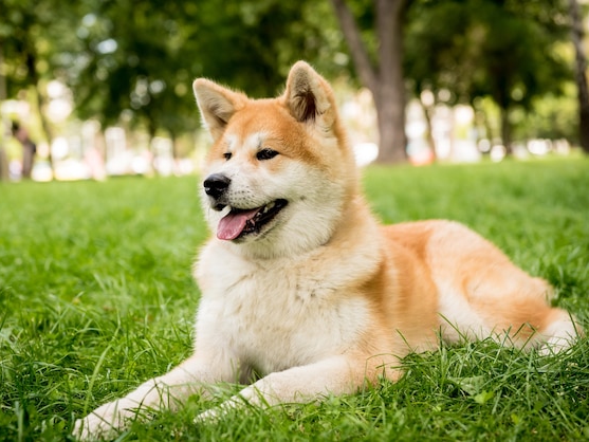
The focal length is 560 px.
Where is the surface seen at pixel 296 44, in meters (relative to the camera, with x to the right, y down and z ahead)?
(0.10, -8.94, 28.52)

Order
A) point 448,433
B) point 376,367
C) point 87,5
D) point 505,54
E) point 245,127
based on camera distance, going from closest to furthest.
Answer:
point 448,433 < point 376,367 < point 245,127 < point 87,5 < point 505,54

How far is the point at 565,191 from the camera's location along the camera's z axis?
901 cm

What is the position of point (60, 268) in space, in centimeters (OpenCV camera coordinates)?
(-200, 40, 476)

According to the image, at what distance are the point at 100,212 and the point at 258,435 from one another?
22.7 ft

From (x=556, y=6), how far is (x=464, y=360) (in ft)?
81.8

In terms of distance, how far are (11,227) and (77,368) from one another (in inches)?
195

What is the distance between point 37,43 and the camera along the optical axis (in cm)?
2640

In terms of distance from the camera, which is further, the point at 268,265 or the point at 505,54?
the point at 505,54

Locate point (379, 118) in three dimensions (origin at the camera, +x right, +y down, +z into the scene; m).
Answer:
(2.72, -3.29, 18.16)

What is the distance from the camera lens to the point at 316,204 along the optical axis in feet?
9.35

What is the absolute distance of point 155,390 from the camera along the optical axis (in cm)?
242

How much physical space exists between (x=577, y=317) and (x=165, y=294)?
275cm

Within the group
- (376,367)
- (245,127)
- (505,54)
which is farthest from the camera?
(505,54)

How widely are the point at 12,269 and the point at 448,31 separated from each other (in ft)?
91.7

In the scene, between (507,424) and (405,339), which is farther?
(405,339)

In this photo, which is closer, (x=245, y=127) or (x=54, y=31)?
(x=245, y=127)

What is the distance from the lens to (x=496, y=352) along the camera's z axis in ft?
9.05

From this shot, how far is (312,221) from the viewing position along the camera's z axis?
2.82 metres

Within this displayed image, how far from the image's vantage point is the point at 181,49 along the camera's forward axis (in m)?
30.4

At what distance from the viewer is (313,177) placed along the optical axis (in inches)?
112

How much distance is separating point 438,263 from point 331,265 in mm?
1005

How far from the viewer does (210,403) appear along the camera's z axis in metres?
2.34
